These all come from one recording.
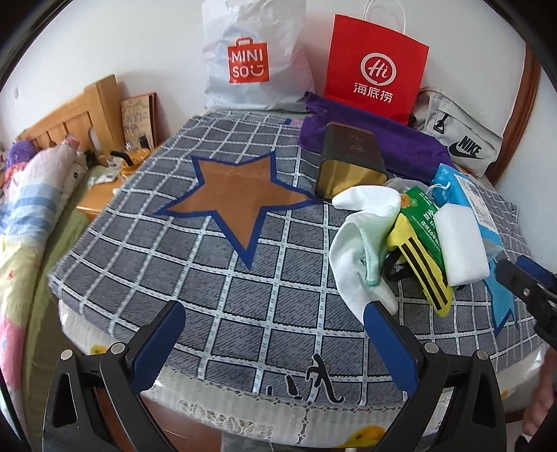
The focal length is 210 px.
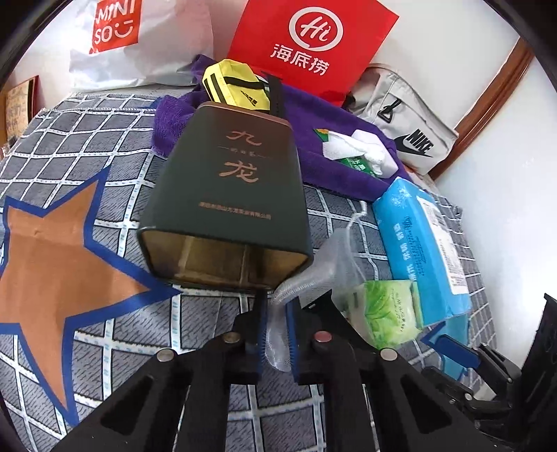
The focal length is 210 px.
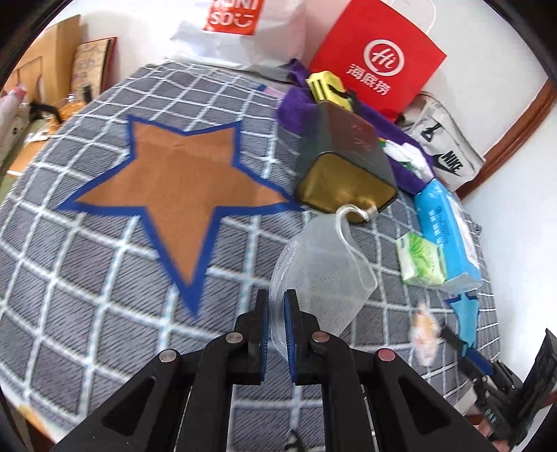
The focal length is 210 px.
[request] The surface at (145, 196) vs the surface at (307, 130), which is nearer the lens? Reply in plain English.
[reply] The surface at (145, 196) is nearer.
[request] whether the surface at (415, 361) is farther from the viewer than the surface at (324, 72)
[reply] Nope
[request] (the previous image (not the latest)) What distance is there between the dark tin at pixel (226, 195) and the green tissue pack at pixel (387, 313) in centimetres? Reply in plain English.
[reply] Close to 14.2 centimetres.
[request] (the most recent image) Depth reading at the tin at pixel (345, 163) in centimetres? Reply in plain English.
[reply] I'd estimate 14.6 centimetres.
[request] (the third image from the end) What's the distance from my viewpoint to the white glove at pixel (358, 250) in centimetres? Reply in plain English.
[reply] Close to 17.7 centimetres.
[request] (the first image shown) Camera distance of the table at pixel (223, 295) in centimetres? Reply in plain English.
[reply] That's 17.9 centimetres.
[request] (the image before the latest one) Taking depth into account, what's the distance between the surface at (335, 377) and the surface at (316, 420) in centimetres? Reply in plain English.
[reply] My estimate is 9.2 centimetres.
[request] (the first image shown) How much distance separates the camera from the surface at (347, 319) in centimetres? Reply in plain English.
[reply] 17.3 centimetres.
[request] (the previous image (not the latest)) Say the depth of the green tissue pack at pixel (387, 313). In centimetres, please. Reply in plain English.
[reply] The depth is 14.3 centimetres.
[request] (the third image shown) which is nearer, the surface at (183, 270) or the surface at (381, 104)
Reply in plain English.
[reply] The surface at (183, 270) is in front.
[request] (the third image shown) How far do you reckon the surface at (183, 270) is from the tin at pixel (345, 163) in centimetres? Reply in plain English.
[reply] I get 13.4 centimetres.
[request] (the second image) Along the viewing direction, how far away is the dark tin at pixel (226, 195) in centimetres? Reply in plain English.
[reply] Roughly 9.0 centimetres.
